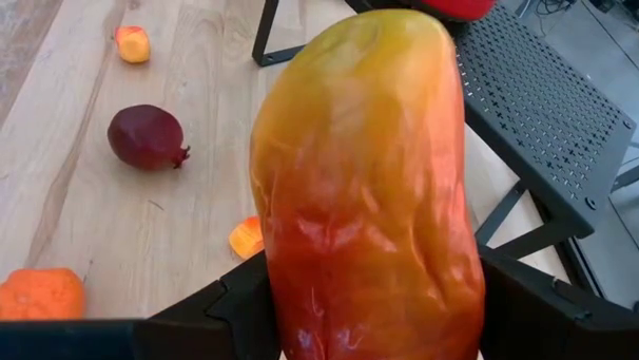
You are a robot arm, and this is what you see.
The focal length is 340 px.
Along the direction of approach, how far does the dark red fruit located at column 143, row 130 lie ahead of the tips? About 14.0 centimetres.
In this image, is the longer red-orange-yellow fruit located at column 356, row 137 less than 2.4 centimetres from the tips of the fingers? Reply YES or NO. NO.
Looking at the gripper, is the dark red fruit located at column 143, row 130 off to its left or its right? Left.
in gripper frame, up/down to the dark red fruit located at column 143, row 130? 1.3 centimetres up.
